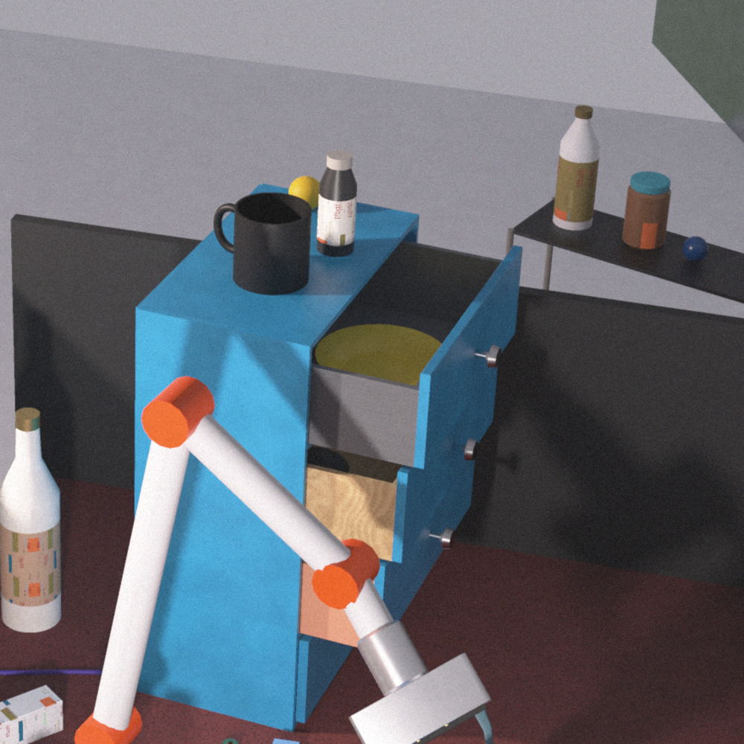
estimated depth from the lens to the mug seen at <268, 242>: 270 centimetres.
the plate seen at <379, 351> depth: 289 centimetres.
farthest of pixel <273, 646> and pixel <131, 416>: Pixel <131, 416>.
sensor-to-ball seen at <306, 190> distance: 291 centimetres.
